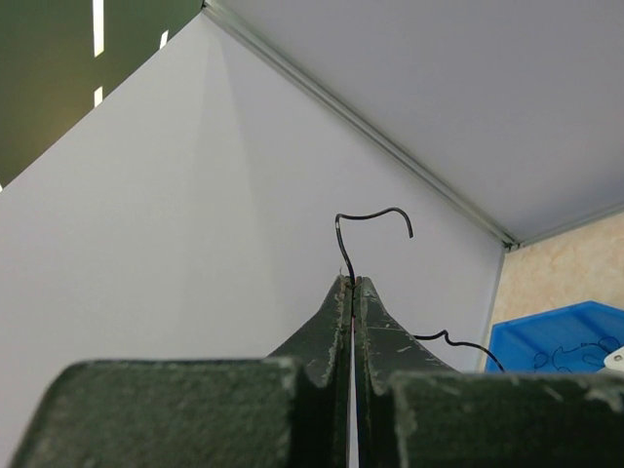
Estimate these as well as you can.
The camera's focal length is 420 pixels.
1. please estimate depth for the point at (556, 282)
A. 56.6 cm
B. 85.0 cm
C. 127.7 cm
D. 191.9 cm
B
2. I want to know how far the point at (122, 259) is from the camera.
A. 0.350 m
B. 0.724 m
B
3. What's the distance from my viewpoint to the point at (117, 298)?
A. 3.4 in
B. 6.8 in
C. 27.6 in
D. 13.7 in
C
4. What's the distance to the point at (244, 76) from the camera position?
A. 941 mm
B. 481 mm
A
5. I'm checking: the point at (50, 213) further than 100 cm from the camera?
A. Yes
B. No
B
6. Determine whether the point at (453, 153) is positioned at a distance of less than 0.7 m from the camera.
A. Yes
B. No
B
